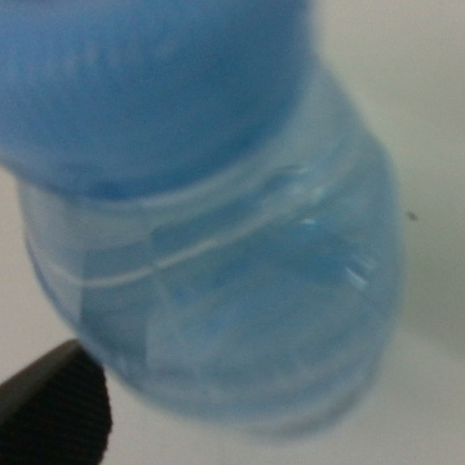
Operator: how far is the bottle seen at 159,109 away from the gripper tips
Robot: ~0.154 m
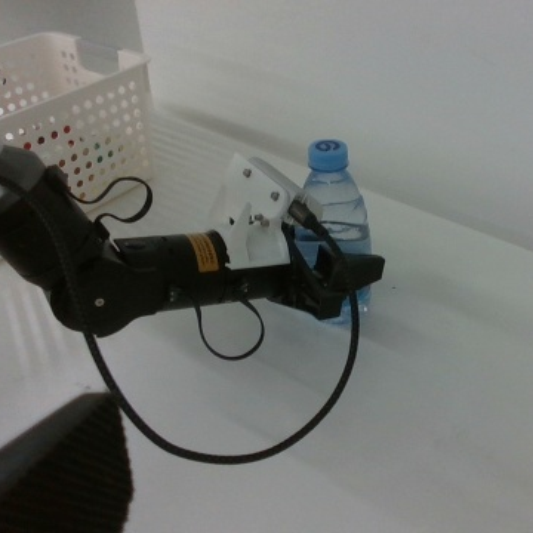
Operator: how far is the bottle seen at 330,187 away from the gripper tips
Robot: ~0.421 m
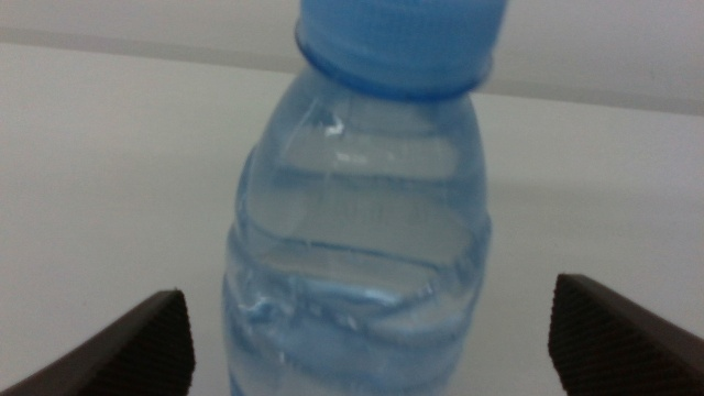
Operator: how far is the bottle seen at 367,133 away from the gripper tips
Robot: ~0.223 m
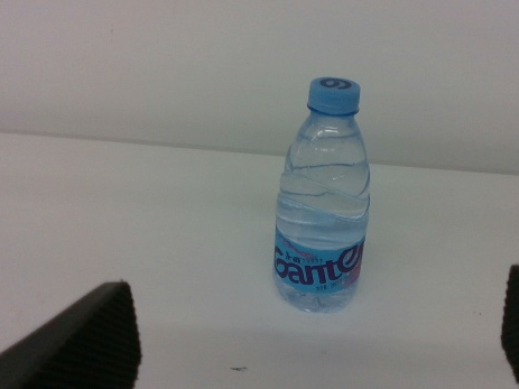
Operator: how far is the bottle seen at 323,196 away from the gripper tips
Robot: ~0.213 m
